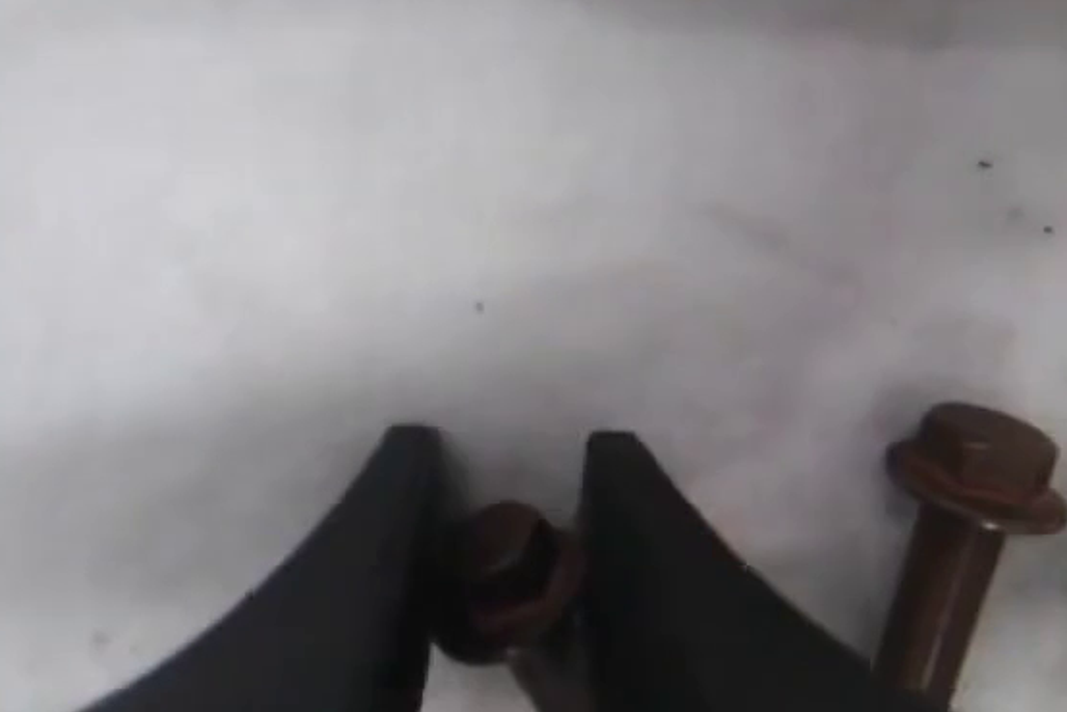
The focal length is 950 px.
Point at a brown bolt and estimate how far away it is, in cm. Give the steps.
Location: (977, 465)
Edges: (886, 628), (1020, 421)
Span in the image = sqrt((1020 - 886)**2 + (628 - 421)**2) = 247 px
Physical span ~ 3.0 cm
Depth = focal length * physical span / span in the image = 950 * 3.0 / 247 = 11.5 cm
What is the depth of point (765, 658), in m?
0.070
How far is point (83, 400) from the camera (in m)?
0.115
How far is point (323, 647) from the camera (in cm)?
7.0
